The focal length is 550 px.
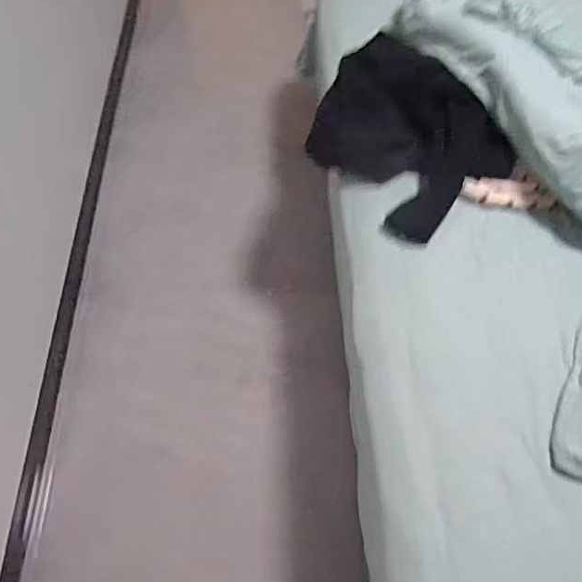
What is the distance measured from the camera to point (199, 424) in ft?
4.400

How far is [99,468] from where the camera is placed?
133.0 cm

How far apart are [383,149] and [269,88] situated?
1.089m

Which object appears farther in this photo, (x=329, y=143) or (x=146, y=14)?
(x=146, y=14)

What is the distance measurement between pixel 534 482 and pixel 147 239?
4.162 feet

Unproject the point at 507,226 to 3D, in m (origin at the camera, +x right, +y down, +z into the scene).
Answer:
(0.420, -0.127, 1.030)

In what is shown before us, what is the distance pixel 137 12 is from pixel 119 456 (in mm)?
1625

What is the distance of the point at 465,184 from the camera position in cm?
104.9

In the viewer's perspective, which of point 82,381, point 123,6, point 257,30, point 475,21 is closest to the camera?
point 475,21

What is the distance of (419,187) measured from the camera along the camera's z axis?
3.497 feet

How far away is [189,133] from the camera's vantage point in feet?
6.257

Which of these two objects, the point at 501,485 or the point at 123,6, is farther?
the point at 123,6

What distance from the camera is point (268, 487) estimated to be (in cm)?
123.7

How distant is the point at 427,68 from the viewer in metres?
1.040

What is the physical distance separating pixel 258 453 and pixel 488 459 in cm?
60.5

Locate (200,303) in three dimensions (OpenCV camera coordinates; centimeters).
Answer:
(-24.1, 3.0, 155.7)

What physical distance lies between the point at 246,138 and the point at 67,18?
0.617 metres

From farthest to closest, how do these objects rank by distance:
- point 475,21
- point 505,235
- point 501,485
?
point 475,21, point 505,235, point 501,485

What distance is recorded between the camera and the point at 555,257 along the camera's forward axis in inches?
38.61

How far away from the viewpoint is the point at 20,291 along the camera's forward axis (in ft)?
4.212

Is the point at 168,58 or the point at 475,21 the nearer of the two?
the point at 475,21

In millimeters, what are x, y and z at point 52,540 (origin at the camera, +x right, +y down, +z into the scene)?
(-503, 531, 1274)

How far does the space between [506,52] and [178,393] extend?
1.082 m
